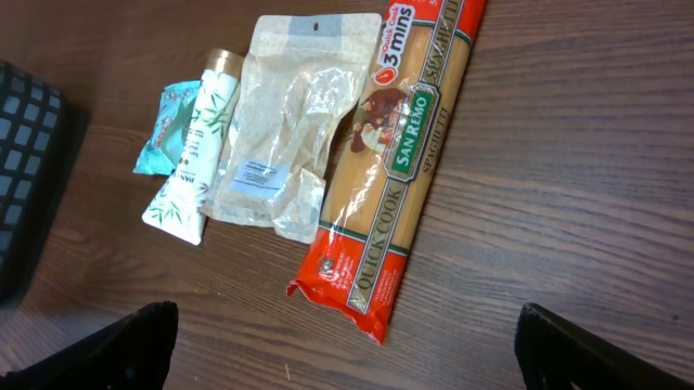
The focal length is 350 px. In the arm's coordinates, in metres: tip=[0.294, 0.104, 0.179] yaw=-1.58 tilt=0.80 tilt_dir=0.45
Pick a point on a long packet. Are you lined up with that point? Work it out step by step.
Long packet: pixel (352, 265)
Where the gripper would land if lowered straight down: (450, 302)
Offset right in the image ≈ -0.064 m
Offset up in the image ≈ 0.026 m
Image right, in the arm's axes = (cos(yaw), sin(yaw)) = (cos(-1.58), sin(-1.58)) = (-0.009, -1.000)
Image up, in the arm's axes = (-sin(yaw), cos(yaw)) = (1.000, -0.009)
Move = offset right × image right + offset up × image up = -0.064 × (-0.009, -1.000) + 0.026 × (1.000, -0.009) = (0.027, 0.064) m
Goal = tip + move = (0.294, 0.104) + (0.027, 0.064) = (0.321, 0.168) m
Distance to move = √(0.027² + 0.064²) = 0.069 m
Lined up (within 0.02 m)? 0.069 ≥ 0.02, so no
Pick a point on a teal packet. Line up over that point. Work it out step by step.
Teal packet: pixel (159, 155)
Where the gripper would land if lowered straight down: (450, 302)
Offset right in the image ≈ -0.308 m
Offset up in the image ≈ 0.157 m
Image right, in the arm's axes = (cos(yaw), sin(yaw)) = (cos(-1.58), sin(-1.58)) = (-0.009, -1.000)
Image up, in the arm's axes = (-sin(yaw), cos(yaw)) = (1.000, -0.009)
Move = offset right × image right + offset up × image up = -0.308 × (-0.009, -1.000) + 0.157 × (1.000, -0.009) = (0.160, 0.307) m
Goal = tip + move = (0.294, 0.104) + (0.160, 0.307) = (0.454, 0.411) m
Distance to move = √(0.160² + 0.307²) = 0.346 m
Lined up before the move (within 0.02 m)? 0.346 ≥ 0.02, so no
